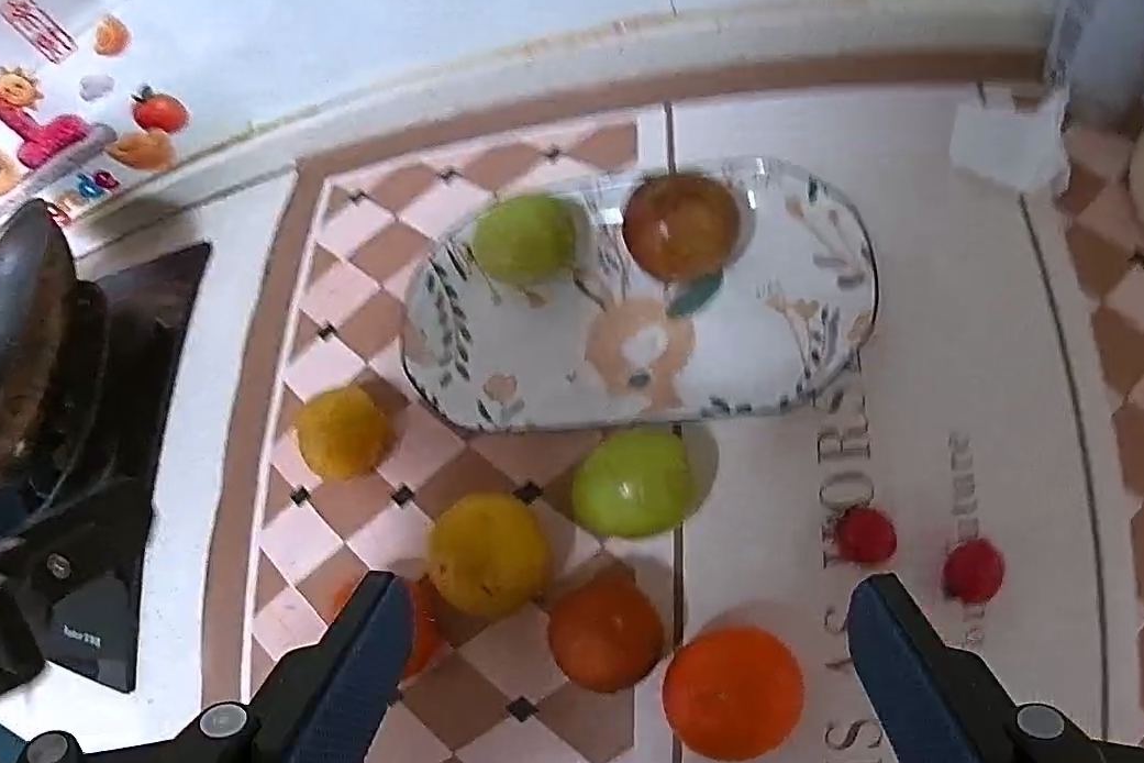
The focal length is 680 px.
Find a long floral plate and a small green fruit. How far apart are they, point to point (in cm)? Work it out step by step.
Long floral plate: at (599, 346), depth ≈ 38.6 cm
Small green fruit: at (525, 238), depth ≈ 36.9 cm
Offset across the image ≈ 7.3 cm
Depth offset = 38.6 − 36.9 = 1.7 cm
Distance = √(offset across the image² + depth offset²) = √(7.3² + 1.7²) = 7.5 cm
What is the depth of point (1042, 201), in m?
0.358
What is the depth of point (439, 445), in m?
0.399
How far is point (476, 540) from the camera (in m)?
0.311
